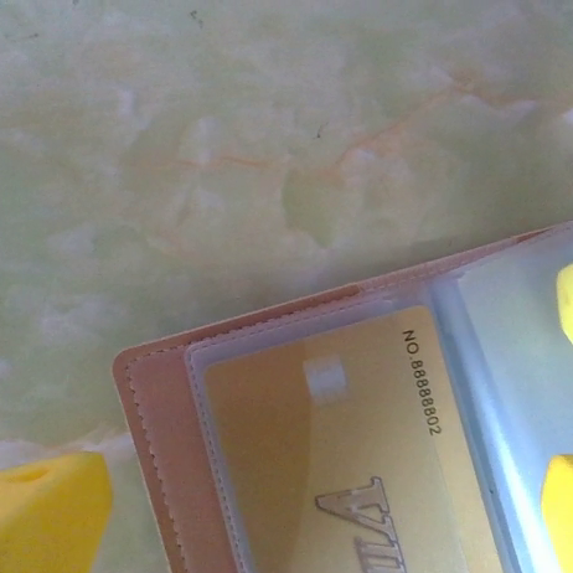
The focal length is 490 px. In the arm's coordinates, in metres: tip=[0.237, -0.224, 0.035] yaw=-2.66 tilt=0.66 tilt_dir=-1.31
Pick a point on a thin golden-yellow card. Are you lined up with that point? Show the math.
Thin golden-yellow card: at (351, 491)
Spot straight below the gripper: (315, 436)
Error right in the image ≈ 0.008 m
Error up in the image ≈ -0.012 m
Image right, in the arm's axes = (cos(yaw), sin(yaw)) = (cos(-2.66), sin(-2.66)) = (-0.886, -0.463)
Image up, in the arm's axes = (-sin(yaw), cos(yaw)) = (0.463, -0.886)
Move = error right × image right + error up × image up = 0.008 × (-0.886, -0.463) + (-0.012) × (0.463, -0.886) = (-0.013, 0.007) m
New position = tip + move = (0.237, -0.224) + (-0.013, 0.007) = (0.224, -0.217) m
Distance to move = √((-0.013)² + 0.007²) = 0.015 m
Lined up (within 0.02 m)? 0.015 < 0.02, so yes
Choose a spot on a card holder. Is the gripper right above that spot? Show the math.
Card holder: at (159, 376)
Spot straight below the gripper: (315, 436)
Error right in the image ≈ -0.036 m
Error up in the image ≈ 0.013 m
Image right, in the arm's axes = (cos(yaw), sin(yaw)) = (cos(-2.66), sin(-2.66)) = (-0.886, -0.463)
Image up, in the arm's axes = (-sin(yaw), cos(yaw)) = (0.463, -0.886)
Move = error right × image right + error up × image up = -0.036 × (-0.886, -0.463) + 0.013 × (0.463, -0.886) = (0.038, 0.005) m
New position = tip + move = (0.237, -0.224) + (0.038, 0.005) = (0.275, -0.219) m
Distance to move = √(0.038² + 0.005²) = 0.038 m
Lined up (within 0.02 m)? 0.038 ≥ 0.02, so no
